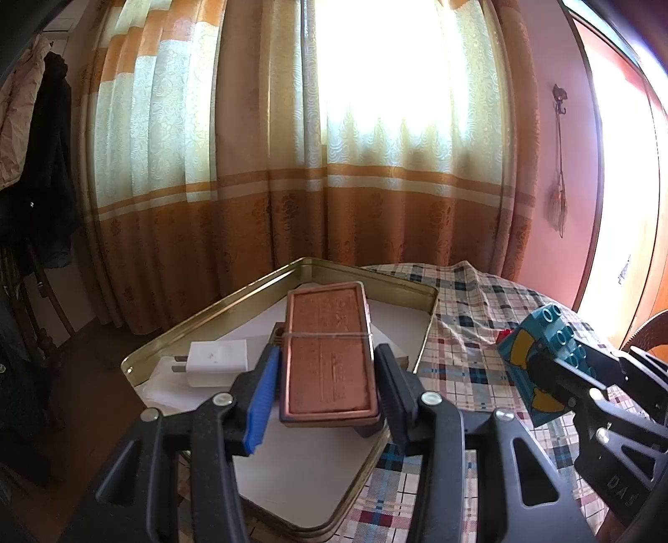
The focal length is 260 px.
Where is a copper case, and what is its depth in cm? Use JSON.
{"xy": [328, 381], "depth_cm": 10.3}
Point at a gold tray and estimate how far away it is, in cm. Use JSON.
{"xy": [244, 304], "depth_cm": 28.0}
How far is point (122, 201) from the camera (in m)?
0.814
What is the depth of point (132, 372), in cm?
15.9
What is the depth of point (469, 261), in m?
0.694
